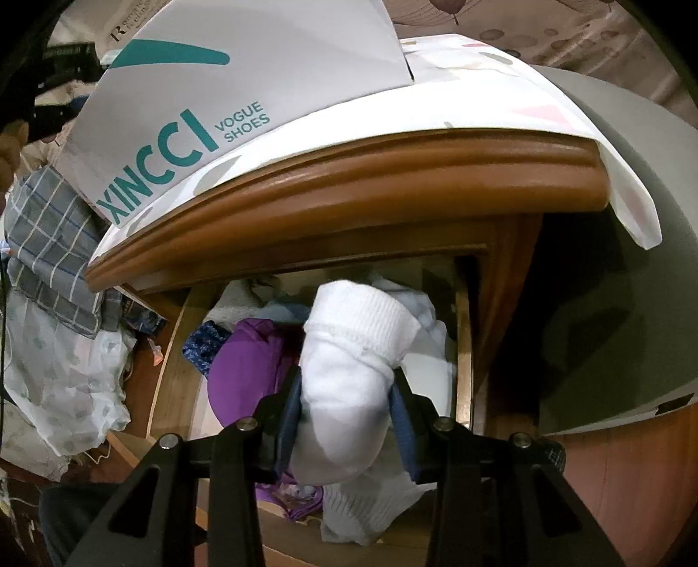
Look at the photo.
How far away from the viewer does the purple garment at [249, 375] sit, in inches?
8.4 in

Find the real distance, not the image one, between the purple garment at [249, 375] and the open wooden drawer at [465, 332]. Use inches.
7.1 in

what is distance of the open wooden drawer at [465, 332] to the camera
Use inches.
7.5 in

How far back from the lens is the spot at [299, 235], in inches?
4.2 in

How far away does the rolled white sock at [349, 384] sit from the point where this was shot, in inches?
4.0 in

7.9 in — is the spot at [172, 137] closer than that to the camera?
Yep

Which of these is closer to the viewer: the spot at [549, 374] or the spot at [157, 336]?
The spot at [549, 374]

